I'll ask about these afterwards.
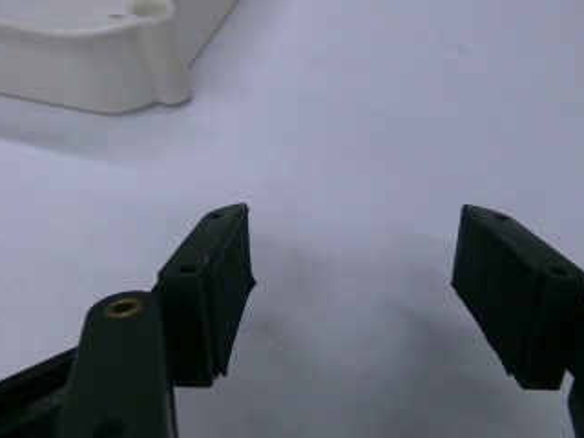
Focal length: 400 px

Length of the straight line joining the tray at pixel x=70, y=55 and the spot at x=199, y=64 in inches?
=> It comes to 2.3 inches.
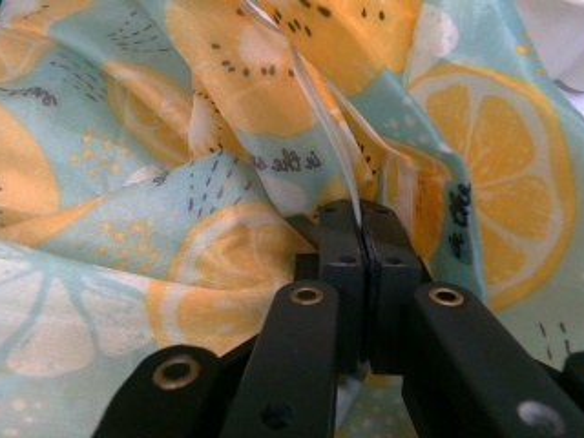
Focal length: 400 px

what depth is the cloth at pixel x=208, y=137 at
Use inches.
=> It's 3.9 inches away.
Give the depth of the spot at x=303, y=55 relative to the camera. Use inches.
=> Roughly 3.5 inches from the viewpoint.
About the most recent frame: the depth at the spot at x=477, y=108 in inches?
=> I'd say 3.3 inches.
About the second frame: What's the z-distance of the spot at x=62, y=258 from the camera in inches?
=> Estimated at 3.7 inches.
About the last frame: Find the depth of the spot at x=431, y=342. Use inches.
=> Somewhere near 2.4 inches.
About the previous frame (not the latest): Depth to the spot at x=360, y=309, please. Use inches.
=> Estimated at 4.6 inches.
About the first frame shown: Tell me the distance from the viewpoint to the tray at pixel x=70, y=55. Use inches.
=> Somewhere near 5.4 inches.
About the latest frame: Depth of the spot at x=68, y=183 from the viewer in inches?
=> 3.9 inches, roughly.
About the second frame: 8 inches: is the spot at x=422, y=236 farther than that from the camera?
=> No.
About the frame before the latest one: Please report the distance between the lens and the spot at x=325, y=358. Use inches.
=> About 4.3 inches.
